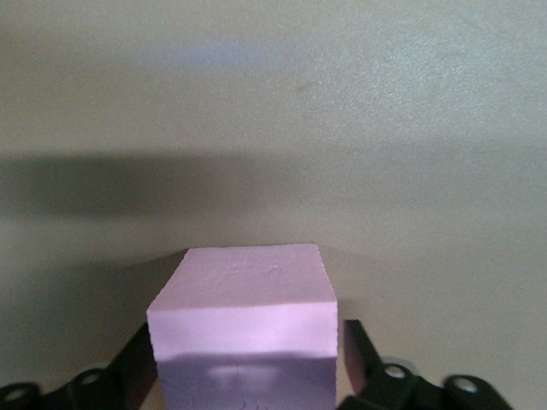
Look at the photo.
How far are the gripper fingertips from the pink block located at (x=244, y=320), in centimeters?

6

